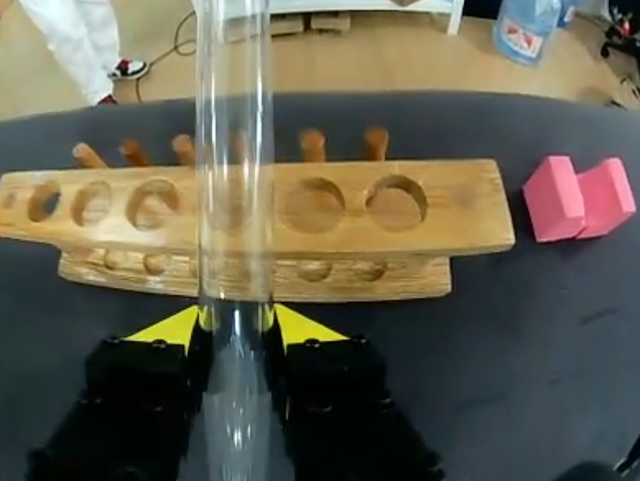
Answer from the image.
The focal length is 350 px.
camera-to-point column 451, row 111 distance: 24.0 centimeters
point column 66, row 256 range from camera: 18.4 centimeters
point column 451, row 111 to point column 139, row 298 dist: 25.6 centimeters
point column 20, row 35 depth from viewpoint: 157.1 centimeters
point column 492, row 410 camera range: 17.0 centimeters
point column 139, row 298 depth estimate: 19.2 centimeters
